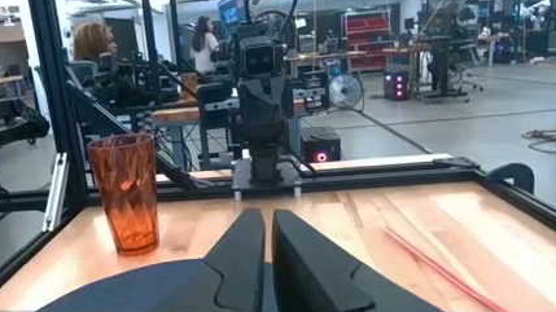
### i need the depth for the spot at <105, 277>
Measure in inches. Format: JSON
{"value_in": 20.0}

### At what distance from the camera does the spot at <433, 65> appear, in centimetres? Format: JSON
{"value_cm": 529.8}

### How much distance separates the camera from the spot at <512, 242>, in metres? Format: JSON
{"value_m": 0.554}

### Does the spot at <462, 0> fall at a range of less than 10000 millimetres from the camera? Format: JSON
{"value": true}

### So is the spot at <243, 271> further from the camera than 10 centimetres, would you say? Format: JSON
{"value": false}

